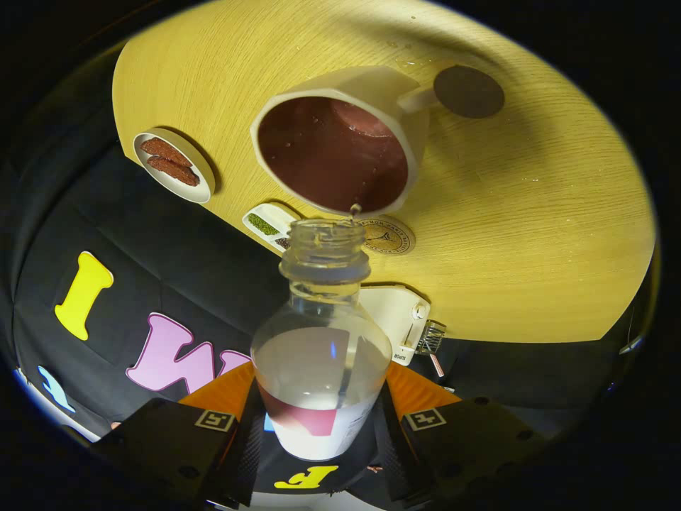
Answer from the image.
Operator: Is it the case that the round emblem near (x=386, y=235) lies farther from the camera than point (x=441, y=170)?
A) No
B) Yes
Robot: B
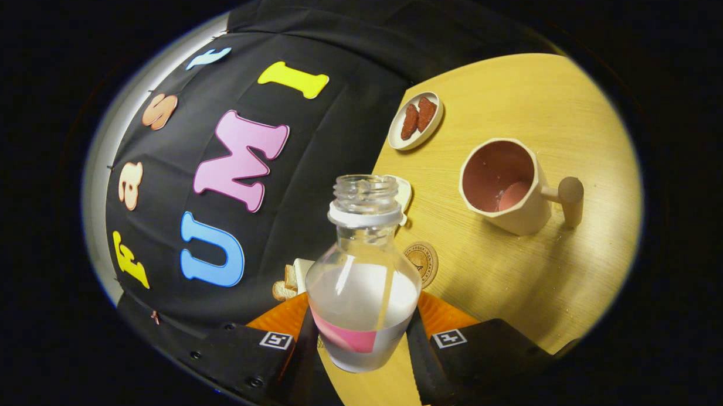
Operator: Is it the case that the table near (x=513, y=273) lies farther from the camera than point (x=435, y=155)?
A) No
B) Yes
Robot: A
